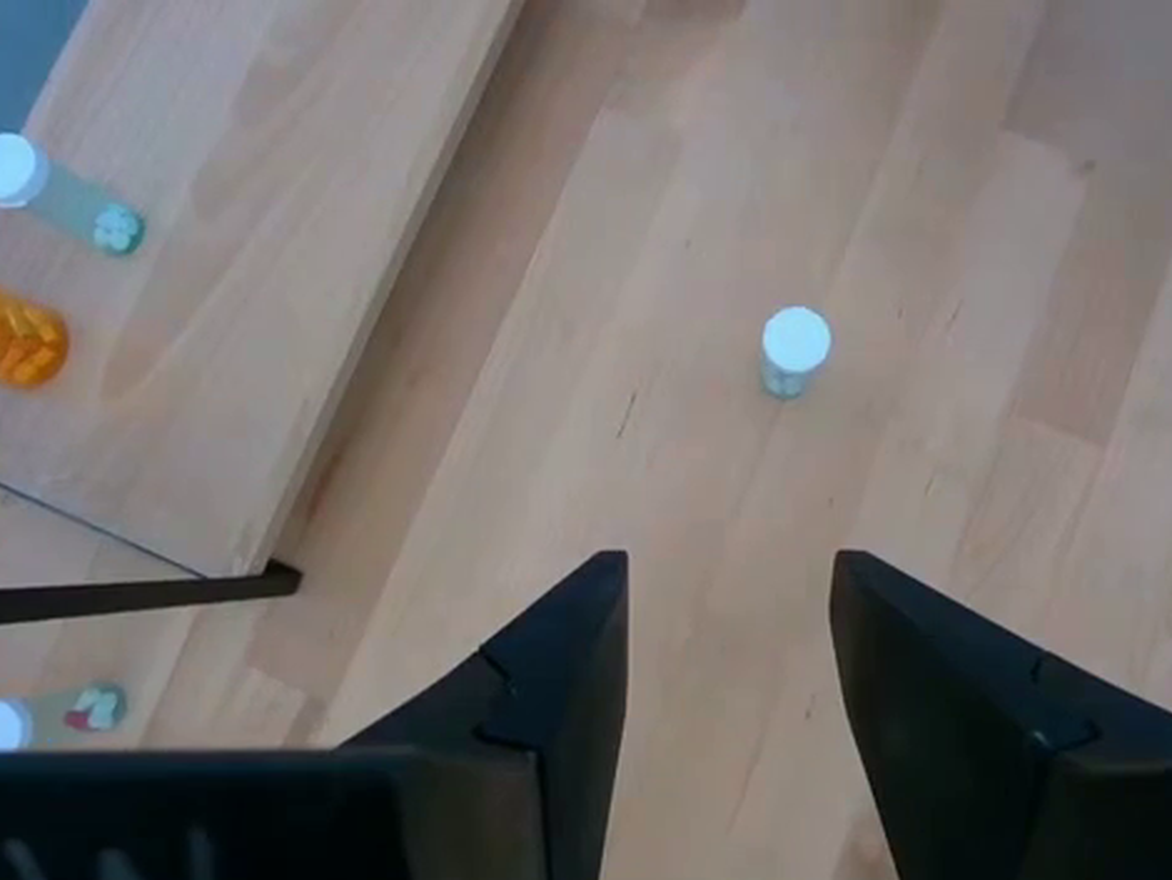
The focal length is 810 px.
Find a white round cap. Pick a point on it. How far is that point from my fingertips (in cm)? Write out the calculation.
Where the fingertips would meet: pixel (727, 599), depth ≈ 11.0 cm
White round cap: pixel (799, 337), depth ≈ 32.1 cm
Forward = object depth − fingertip depth = 32.1 − 11.0 = 21.1 cm
Right of the fingertips ≈ 4.8 cm
Down from the fingertips ≈ -6.7 cm
Straight-line distance = √(forward² + right² + down²) = √(21.1² + 4.8² + (-6.7)²) = 22.7 cm
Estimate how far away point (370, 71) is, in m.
0.369
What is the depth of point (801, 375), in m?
0.328
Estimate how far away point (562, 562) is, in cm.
37.7
